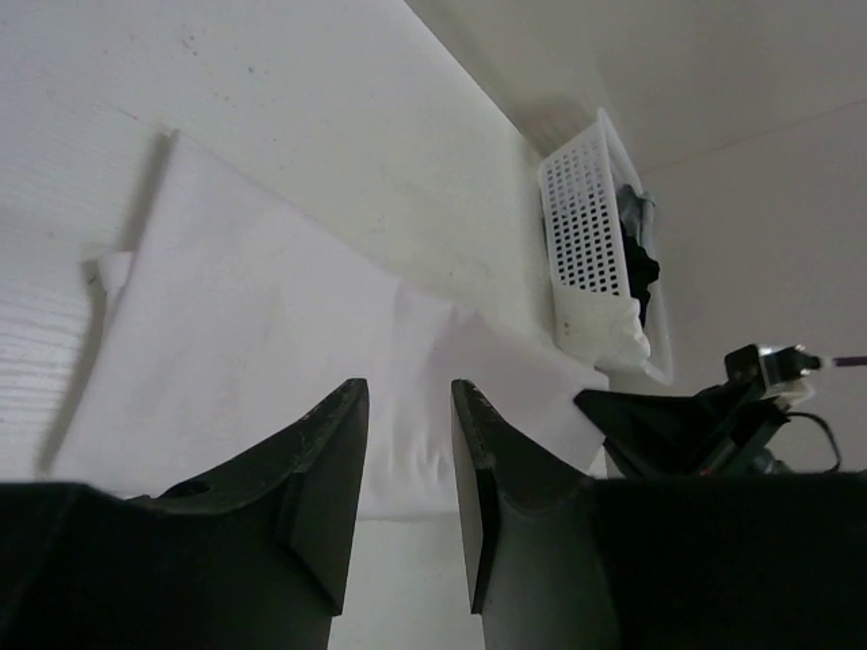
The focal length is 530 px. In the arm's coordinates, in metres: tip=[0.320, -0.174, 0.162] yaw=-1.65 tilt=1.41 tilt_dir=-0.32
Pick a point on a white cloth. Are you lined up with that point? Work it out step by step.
White cloth: at (248, 312)
Where the gripper would land if lowered vertically: (129, 447)
Error right in the picture ≈ 0.047 m
Error up in the picture ≈ 0.081 m
Picture right, in the arm's axes = (cos(yaw), sin(yaw)) = (cos(-1.65), sin(-1.65)) = (-0.079, -0.997)
Picture up, in the arm's axes = (-sin(yaw), cos(yaw)) = (0.997, -0.079)
Move = error right * picture right + error up * picture up = 0.047 * (-0.079, -0.997) + 0.081 * (0.997, -0.079) = (0.077, -0.053) m
Goal = tip + move = (0.320, -0.174) + (0.077, -0.053) = (0.397, -0.227) m
Length of the move = sqrt(0.077^2 + (-0.053)^2) = 0.093 m
Lined up (within 0.02 m)? 0.093 >= 0.02, so no
